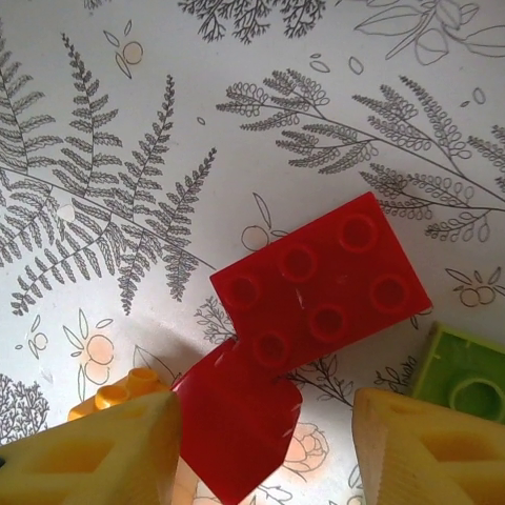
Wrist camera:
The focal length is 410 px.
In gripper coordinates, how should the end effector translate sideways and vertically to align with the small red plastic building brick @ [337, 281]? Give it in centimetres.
Right by 1.7cm, up by 2.2cm.
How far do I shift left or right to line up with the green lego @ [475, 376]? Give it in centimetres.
Right by 5.3cm.
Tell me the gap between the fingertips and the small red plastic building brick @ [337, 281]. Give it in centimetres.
Roughly 3.4cm.
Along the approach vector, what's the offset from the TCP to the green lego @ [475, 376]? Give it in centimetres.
Roughly 1.1cm.
